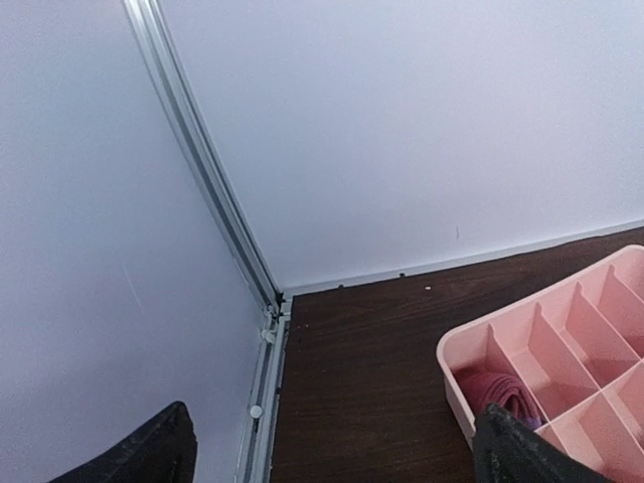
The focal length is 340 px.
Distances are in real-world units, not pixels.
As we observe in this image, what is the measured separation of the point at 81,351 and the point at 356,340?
316 millimetres

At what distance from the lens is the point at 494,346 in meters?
0.293

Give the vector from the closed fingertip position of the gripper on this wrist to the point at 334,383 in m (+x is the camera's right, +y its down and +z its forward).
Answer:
(0.003, 0.103, 0.287)

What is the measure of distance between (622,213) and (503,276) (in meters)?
0.277

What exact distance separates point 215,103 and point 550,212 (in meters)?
0.512

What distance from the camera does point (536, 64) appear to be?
335 millimetres

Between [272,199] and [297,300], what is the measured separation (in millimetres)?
156

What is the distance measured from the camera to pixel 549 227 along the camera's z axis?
0.466 metres

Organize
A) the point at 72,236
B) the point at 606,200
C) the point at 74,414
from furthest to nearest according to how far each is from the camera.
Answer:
1. the point at 606,200
2. the point at 72,236
3. the point at 74,414

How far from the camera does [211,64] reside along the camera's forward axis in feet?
1.188

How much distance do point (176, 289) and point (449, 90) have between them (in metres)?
0.397

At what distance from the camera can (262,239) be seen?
0.510m

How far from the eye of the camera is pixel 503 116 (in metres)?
0.380

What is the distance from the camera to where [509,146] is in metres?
0.403

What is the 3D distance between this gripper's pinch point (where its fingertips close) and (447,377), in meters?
0.200

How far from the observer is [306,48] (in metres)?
0.351

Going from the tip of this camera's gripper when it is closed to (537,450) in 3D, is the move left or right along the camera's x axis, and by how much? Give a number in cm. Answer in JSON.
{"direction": "right", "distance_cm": 4.8}

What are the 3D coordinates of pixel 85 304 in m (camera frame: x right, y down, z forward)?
(-0.192, 0.041, 0.215)

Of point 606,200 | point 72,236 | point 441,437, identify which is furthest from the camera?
point 606,200

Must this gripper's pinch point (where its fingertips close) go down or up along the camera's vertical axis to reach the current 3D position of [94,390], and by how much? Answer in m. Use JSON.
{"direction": "down", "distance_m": 0.054}

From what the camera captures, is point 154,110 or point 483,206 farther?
point 483,206

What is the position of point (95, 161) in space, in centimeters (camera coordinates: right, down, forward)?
(-20.9, -8.0, 24.4)

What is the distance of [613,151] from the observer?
1.255 ft

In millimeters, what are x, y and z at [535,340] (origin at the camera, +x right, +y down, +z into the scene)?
(223, 97, 315)

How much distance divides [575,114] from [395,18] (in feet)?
0.917

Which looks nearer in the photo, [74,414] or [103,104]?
[74,414]

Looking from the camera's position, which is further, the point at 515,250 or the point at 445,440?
the point at 515,250
